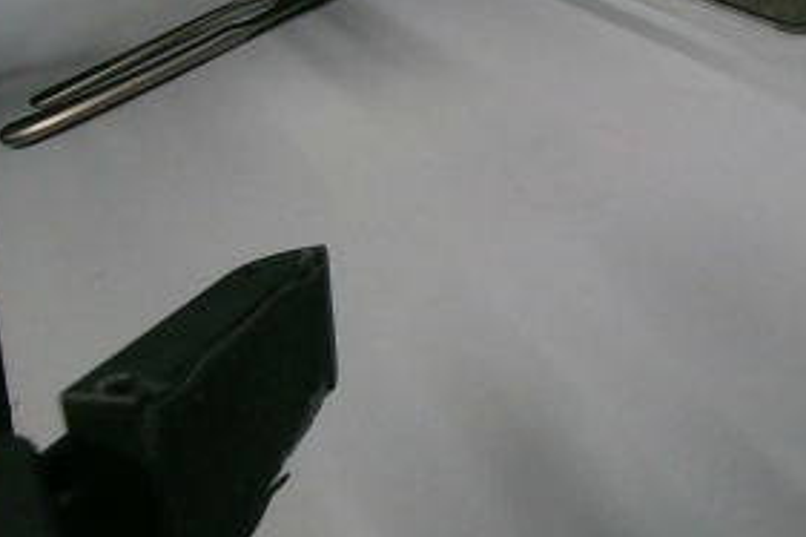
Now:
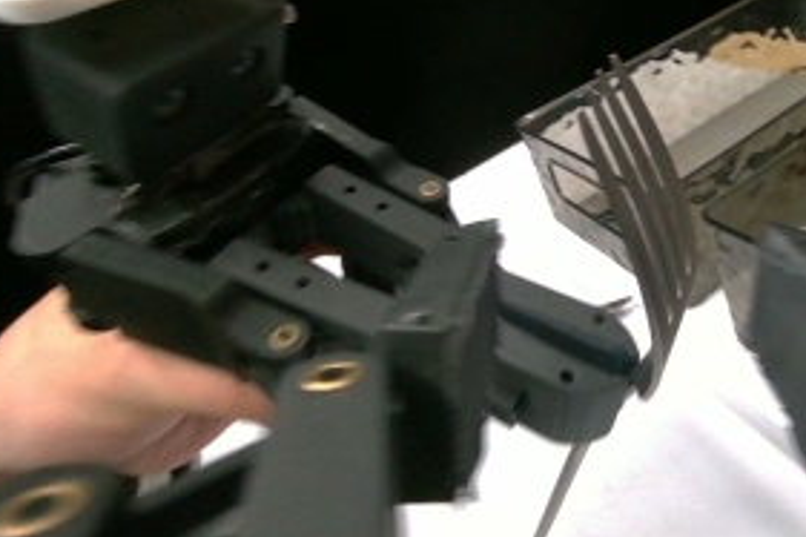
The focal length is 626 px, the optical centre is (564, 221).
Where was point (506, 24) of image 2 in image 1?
out of view
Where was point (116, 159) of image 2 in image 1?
out of view
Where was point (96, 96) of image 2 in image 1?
moved
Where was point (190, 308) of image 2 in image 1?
out of view
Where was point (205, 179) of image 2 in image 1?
out of view
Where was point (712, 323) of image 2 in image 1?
out of view
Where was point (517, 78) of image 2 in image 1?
out of view
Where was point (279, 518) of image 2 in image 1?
on the gripper
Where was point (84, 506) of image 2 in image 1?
on the gripper
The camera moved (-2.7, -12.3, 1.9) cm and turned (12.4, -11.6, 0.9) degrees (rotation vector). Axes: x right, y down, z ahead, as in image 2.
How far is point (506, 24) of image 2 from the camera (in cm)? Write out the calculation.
Same point in image 1: out of view, so can't triangulate
Estimated depth ≈ 113.5 cm
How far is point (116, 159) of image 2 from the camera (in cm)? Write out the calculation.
Same point in image 1: out of view, so can't triangulate
Estimated depth ≈ 13.6 cm
